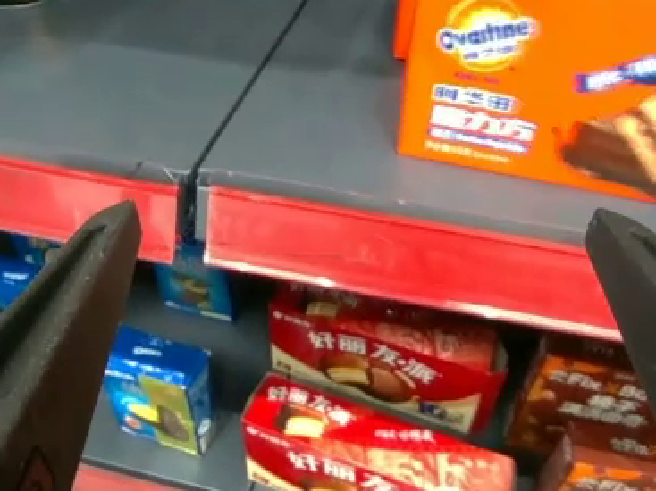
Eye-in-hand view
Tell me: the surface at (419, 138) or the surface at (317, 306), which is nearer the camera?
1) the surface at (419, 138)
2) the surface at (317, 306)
1
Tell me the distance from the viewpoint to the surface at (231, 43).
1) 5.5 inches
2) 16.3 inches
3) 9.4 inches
2
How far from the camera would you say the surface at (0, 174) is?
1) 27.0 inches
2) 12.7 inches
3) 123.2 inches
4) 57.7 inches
2
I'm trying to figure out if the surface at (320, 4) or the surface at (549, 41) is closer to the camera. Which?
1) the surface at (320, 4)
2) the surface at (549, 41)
2
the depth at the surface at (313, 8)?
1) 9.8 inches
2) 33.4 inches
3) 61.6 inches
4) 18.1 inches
4
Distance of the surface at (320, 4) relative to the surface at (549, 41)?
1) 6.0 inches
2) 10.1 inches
2
